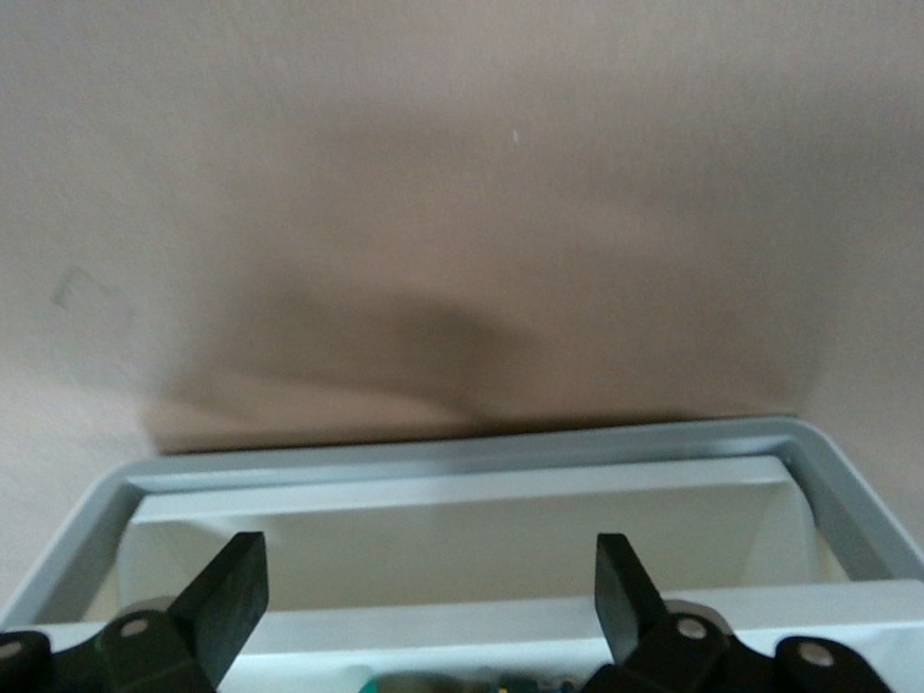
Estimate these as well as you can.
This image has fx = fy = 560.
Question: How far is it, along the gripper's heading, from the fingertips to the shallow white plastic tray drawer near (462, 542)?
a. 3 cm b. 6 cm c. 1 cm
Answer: b

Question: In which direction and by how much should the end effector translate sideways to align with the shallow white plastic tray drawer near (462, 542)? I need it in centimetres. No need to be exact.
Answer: 1 cm to the right

